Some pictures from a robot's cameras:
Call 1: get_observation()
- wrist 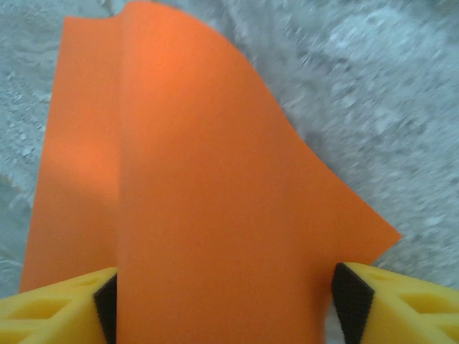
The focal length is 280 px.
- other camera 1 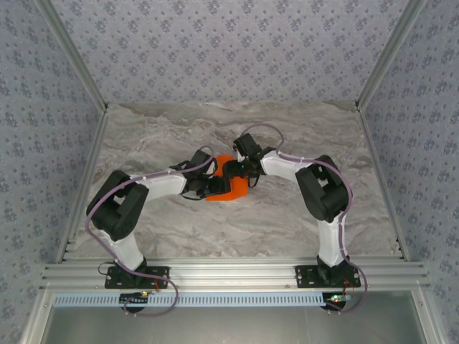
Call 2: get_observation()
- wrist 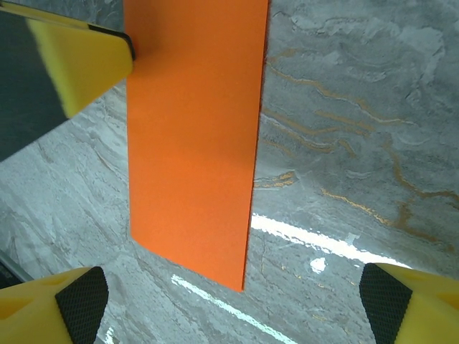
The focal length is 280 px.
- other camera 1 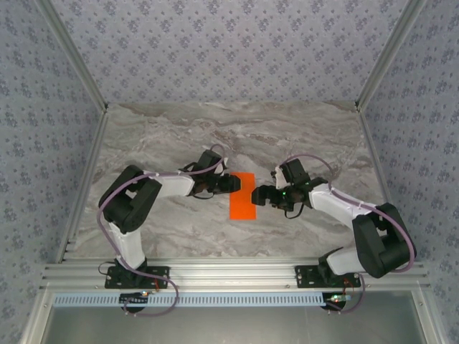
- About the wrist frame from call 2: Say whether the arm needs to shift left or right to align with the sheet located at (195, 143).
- Left, that's it.
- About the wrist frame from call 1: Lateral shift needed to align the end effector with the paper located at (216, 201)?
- I'd say 0.6cm left.
